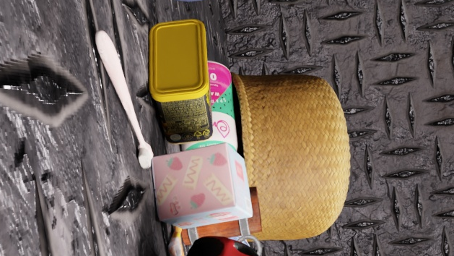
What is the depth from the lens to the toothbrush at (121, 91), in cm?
63.4
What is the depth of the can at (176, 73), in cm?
87.3
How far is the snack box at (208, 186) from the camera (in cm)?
79.2
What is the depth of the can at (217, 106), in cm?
105.1
